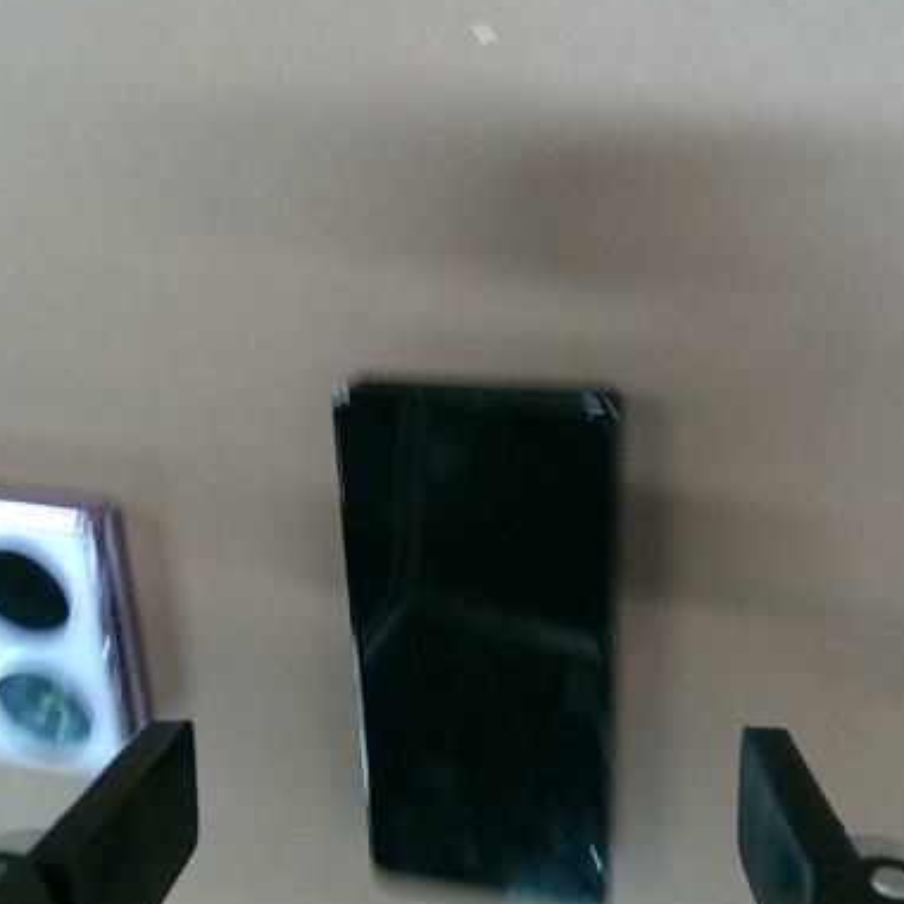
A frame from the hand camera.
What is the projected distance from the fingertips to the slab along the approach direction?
About 66 mm along the axis.
